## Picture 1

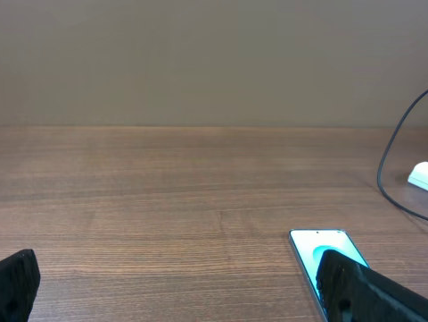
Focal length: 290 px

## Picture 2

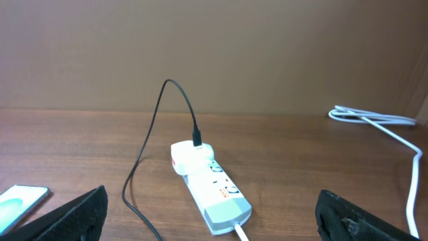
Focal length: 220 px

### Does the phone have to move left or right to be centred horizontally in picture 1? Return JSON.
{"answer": "left"}

